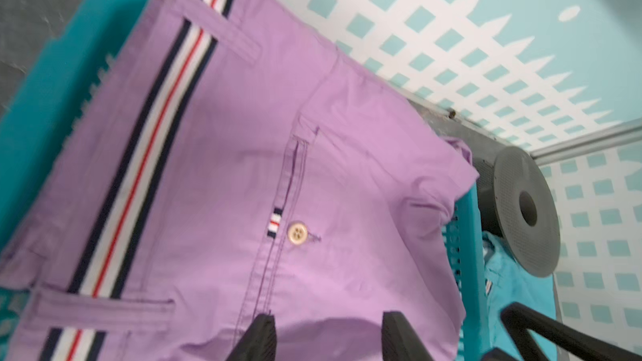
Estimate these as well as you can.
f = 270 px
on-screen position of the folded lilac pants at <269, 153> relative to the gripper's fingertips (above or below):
above
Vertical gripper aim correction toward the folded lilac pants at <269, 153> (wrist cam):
up
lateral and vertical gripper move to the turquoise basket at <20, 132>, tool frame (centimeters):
left by 14, up by 5
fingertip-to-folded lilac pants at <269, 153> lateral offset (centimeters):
left by 4
